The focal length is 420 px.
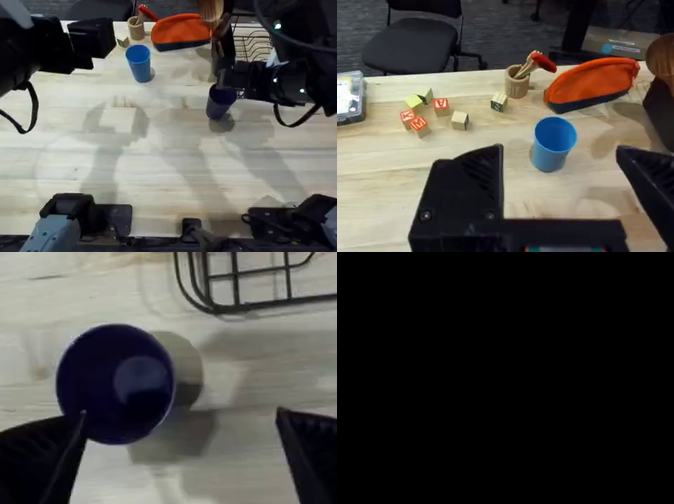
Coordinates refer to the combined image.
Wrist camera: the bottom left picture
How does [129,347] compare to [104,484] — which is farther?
[104,484]

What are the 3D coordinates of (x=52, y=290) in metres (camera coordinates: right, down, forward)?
(-0.102, -0.078, 0.373)

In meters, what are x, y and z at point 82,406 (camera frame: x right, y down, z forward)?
(-0.062, 0.021, 0.303)

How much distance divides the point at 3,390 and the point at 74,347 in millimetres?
141

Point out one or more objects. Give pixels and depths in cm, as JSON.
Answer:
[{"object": "dark navy cup", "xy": [114, 383], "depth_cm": 35.2}]

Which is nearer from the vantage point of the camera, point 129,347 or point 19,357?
point 129,347

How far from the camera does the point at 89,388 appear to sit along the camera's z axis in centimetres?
31.6

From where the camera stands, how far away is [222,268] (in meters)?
0.354

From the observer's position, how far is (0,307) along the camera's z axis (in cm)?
37.8

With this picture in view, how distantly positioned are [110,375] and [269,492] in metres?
0.165

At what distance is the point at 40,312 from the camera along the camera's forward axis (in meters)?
0.373

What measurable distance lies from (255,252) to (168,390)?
0.451 feet

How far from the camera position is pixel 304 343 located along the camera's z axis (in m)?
0.349

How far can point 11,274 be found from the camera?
37.7 centimetres

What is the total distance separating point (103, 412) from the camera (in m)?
0.327

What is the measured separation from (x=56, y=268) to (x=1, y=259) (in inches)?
2.03

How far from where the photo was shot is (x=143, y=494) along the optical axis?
0.362m

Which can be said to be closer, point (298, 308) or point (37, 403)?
point (298, 308)
